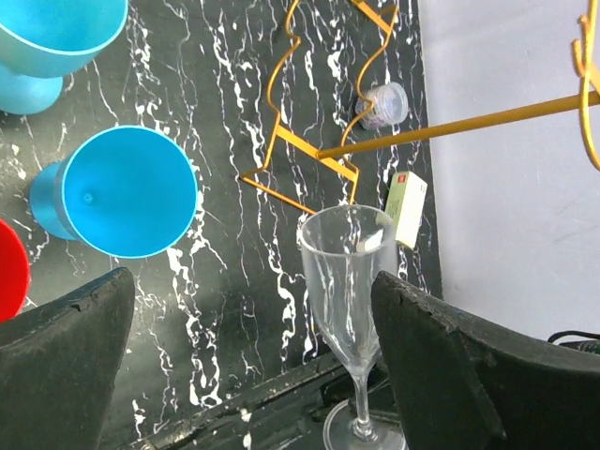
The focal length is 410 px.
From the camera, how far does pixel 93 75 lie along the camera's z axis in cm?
37.3

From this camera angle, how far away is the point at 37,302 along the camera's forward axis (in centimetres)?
33.9

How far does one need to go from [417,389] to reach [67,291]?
35.1 centimetres

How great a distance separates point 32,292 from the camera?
1.105ft

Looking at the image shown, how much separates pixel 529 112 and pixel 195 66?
1.083 feet

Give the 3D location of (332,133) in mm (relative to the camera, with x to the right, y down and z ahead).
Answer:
(45, -132, 596)

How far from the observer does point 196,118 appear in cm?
44.8

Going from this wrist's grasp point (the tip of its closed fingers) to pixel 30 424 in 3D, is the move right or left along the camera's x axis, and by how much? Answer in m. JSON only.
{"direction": "left", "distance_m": 0.036}

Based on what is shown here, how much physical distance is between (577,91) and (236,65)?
0.511 metres

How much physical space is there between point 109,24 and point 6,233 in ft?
0.456

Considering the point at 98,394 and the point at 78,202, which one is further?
the point at 78,202

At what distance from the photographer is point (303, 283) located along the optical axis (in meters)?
0.557

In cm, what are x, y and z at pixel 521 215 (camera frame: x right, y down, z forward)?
(37.1, -1.7, 72.1)

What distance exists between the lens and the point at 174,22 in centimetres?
43.1

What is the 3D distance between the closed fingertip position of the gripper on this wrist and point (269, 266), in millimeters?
372

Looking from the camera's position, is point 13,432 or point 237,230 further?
point 237,230

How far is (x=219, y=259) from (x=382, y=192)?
319mm

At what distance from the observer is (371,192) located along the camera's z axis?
65.7 cm

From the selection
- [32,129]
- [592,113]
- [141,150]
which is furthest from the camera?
[592,113]

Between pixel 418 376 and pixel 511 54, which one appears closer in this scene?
pixel 418 376

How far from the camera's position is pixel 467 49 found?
740mm

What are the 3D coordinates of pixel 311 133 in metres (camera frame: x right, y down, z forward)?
(0.015, -0.127, 0.569)

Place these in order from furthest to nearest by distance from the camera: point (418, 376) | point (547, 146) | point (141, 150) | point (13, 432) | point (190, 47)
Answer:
point (547, 146) > point (190, 47) > point (141, 150) > point (418, 376) > point (13, 432)

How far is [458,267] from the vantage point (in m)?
0.814

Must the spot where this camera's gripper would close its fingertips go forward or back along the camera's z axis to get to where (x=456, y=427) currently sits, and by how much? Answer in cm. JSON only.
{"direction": "back", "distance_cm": 5.9}

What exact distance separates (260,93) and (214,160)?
0.370 ft

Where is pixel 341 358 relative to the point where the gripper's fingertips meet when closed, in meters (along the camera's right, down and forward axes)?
(0.044, 0.067, 0.116)
